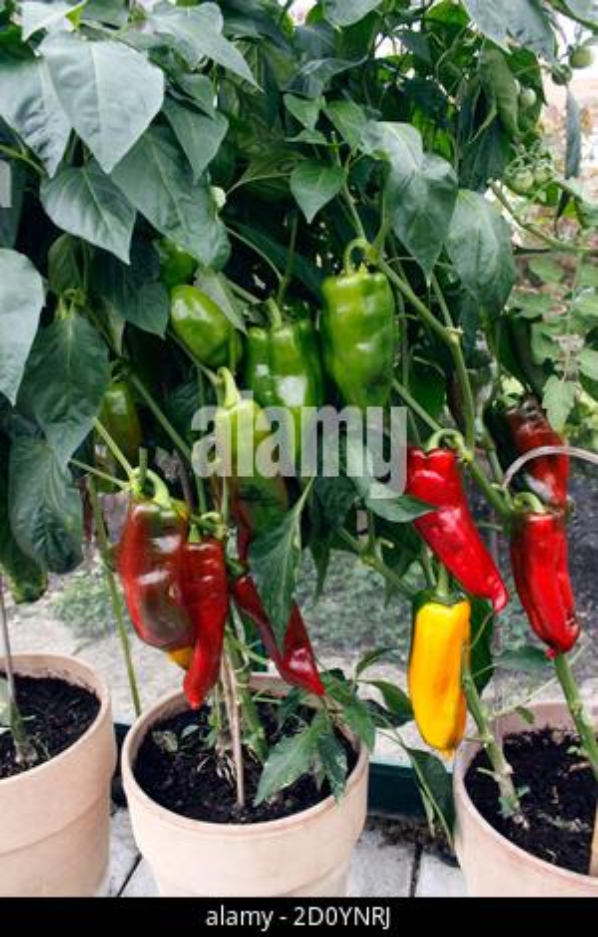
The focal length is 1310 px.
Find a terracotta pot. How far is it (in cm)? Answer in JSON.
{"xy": [244, 846], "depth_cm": 123.9}
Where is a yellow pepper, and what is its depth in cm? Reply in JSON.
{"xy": [439, 668], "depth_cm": 121.6}
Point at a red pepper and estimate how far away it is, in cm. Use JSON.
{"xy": [453, 523], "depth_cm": 118.5}
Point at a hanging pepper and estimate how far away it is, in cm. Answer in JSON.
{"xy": [204, 613], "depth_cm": 118.0}
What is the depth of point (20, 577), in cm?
125.5
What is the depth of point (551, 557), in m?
1.21
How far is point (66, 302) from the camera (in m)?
1.09
